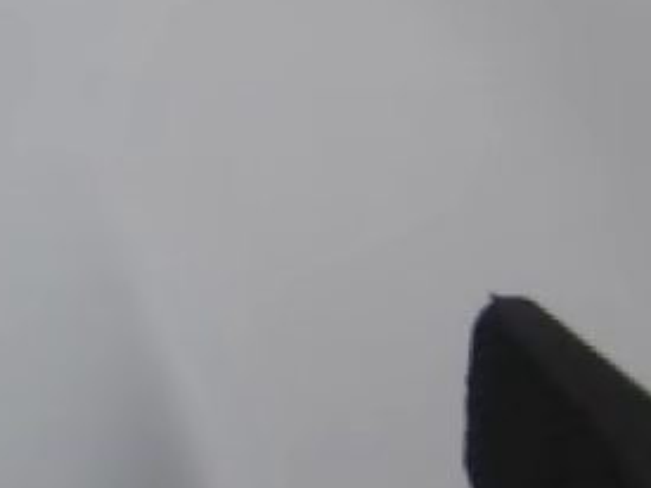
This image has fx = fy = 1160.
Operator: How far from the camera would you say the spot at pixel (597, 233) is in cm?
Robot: 25.6
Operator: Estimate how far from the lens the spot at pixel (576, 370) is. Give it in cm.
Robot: 10.6
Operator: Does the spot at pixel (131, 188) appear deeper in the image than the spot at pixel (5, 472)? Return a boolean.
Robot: True
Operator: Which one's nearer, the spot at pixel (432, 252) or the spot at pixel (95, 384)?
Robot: spot at pixel (95, 384)
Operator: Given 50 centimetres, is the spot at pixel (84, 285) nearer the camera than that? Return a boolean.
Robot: True
